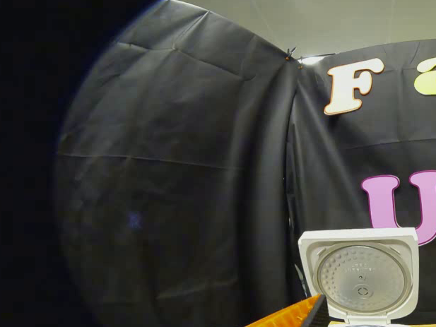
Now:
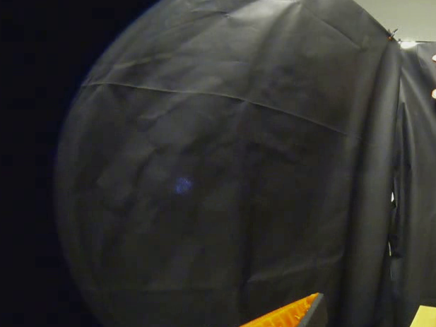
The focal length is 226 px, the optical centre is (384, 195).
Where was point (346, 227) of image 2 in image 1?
[236, 252]
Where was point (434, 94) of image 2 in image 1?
[326, 110]
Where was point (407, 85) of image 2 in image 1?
[302, 105]
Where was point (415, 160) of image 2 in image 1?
[304, 180]
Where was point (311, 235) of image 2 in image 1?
[200, 262]
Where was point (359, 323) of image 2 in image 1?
out of view
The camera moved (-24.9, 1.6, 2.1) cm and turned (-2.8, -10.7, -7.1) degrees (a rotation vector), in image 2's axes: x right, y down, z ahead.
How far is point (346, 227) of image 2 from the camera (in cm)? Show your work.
In image 1: (236, 252)
Lens distortion: too large to triangulate
Depth by eye: about 62.8 cm
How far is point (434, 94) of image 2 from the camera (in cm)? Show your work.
In image 1: (326, 110)
Lens distortion: too large to triangulate
Depth by eye: about 89.2 cm
